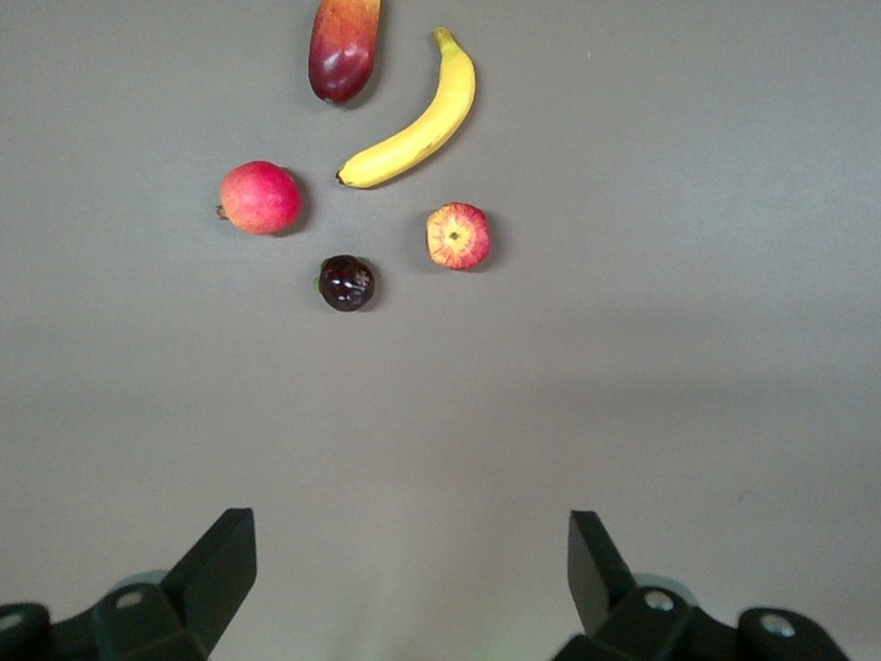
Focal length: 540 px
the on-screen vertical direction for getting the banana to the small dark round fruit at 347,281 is down
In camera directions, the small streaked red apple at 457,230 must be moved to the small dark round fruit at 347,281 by 114 mm left, 48 mm down and 25 mm forward.
